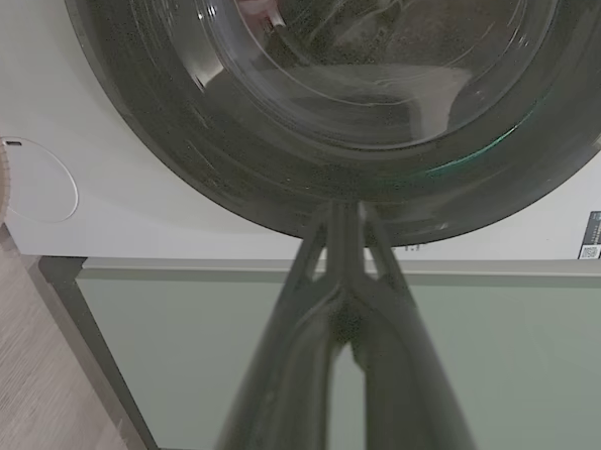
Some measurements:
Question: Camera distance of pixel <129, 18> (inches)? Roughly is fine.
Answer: 16

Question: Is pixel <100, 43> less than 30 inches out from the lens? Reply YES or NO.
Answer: YES

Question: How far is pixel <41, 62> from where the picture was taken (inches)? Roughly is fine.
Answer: 19

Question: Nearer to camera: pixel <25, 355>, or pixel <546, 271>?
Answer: pixel <546, 271>

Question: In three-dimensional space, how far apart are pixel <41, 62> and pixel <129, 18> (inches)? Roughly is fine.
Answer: 5

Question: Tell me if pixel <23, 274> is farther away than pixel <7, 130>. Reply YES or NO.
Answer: YES

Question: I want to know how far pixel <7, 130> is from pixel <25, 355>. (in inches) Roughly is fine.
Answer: 14

